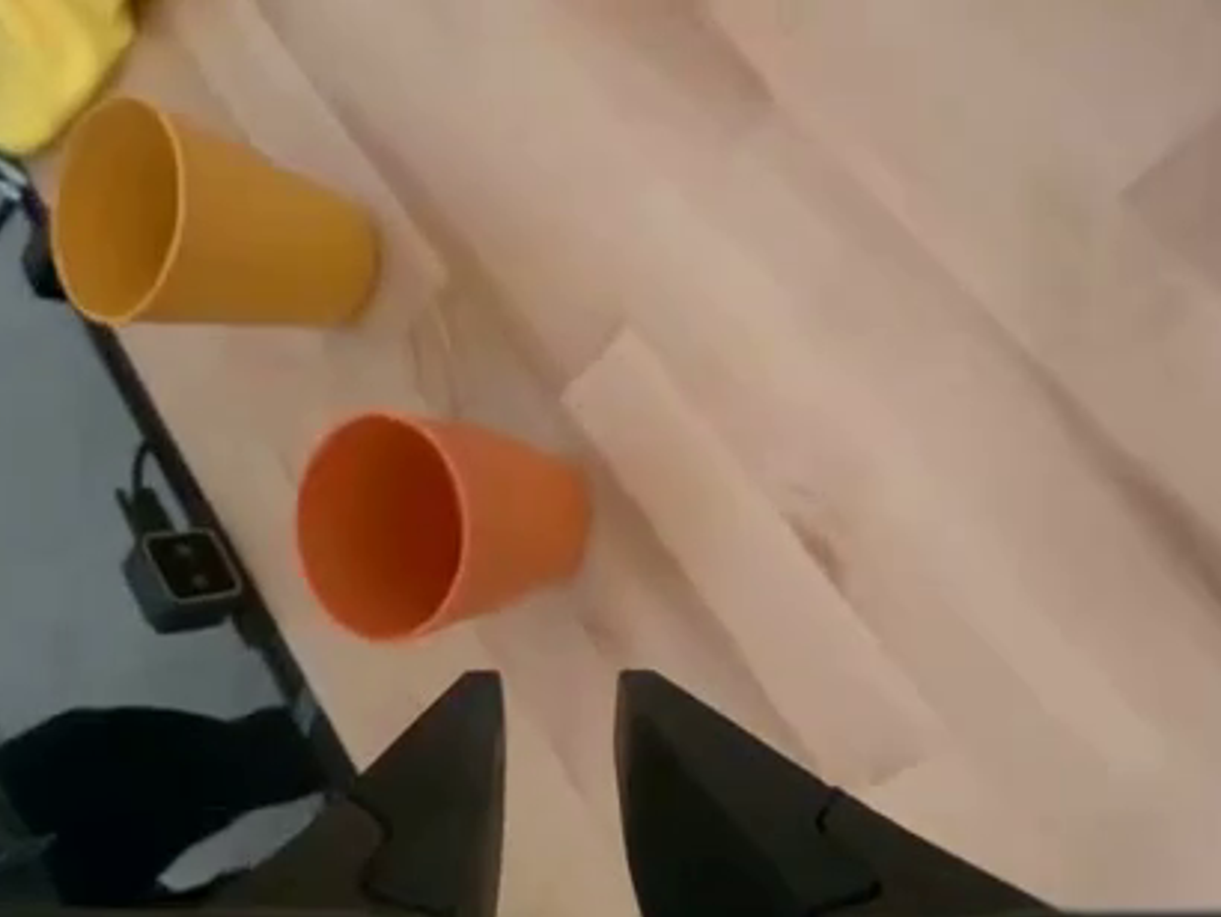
If a cover slid in from the right edge of the image, would the red-orange cup at pixel column 412, row 576 be hidden after or before the yellow cup at pixel column 201, row 239? Format: JSON Answer: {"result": "before"}
If the red-orange cup at pixel column 412, row 576 rolls and bumps the yellow cup at pixel column 201, row 239, does the yellow cup at pixel column 201, row 239 get pushed left or right as the camera sees it? Format: JSON Answer: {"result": "left"}
Suppose the arm on whichever side of the frame is closer handles the yellow cloth at pixel column 34, row 46. Is that the left-side arm? Format: JSON Answer: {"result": "yes"}
